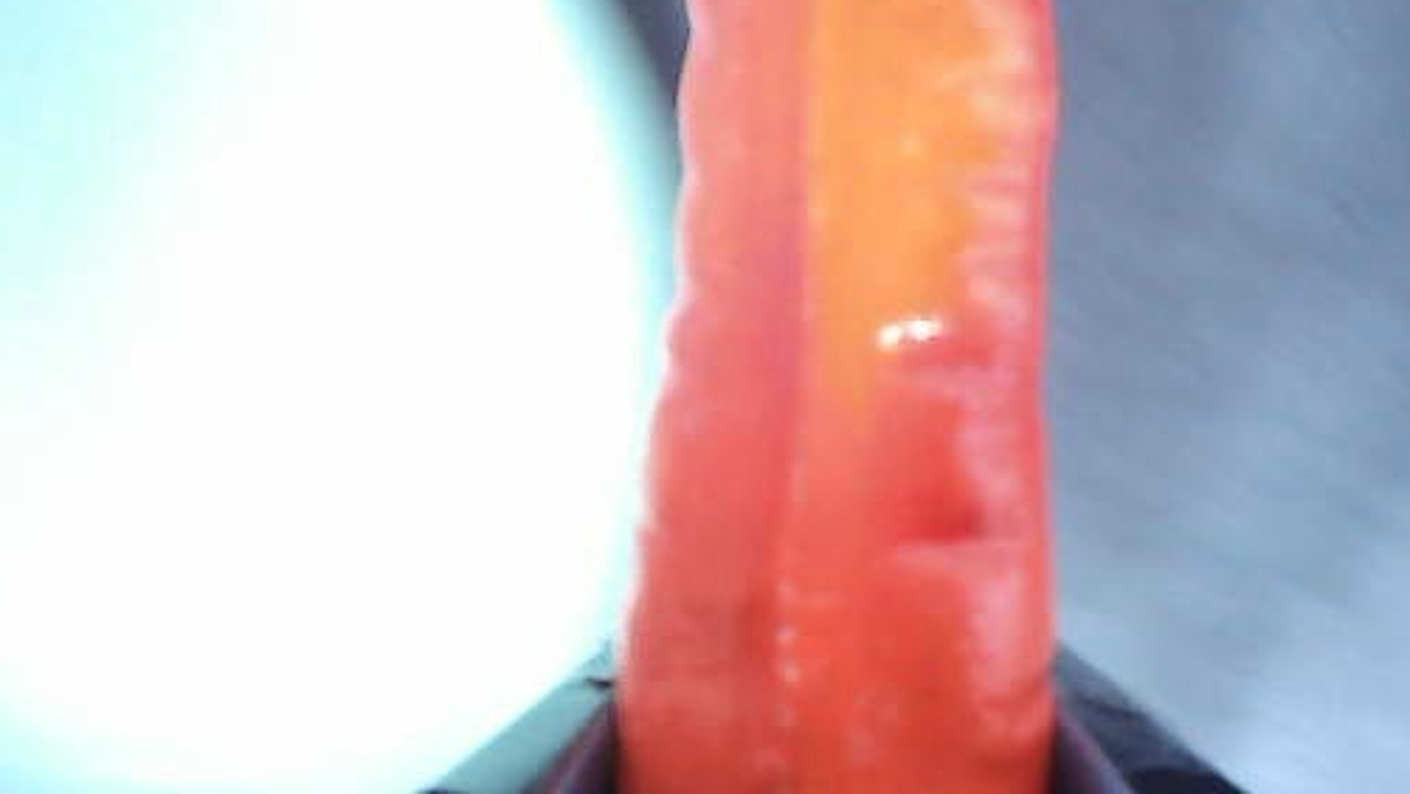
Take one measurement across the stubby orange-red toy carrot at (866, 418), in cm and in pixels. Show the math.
True span ≈ 3.2 cm
Edges: (658, 413), (1041, 423)
Apparent span = √((1041 − 658)² + (423 − 413)²) = 383 px
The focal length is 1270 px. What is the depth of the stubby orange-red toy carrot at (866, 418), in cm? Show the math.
Depth = focal length × true span / apparent span = 1270 × 3.2 / 383 = 10.6 cm
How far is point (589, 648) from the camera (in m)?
0.200
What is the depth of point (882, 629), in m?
0.099
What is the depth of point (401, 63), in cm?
19.5
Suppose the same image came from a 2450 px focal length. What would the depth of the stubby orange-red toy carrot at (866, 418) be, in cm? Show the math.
Depth = focal length × true span / apparent span = 2450 × 3.2 / 383 = 20.5 cm
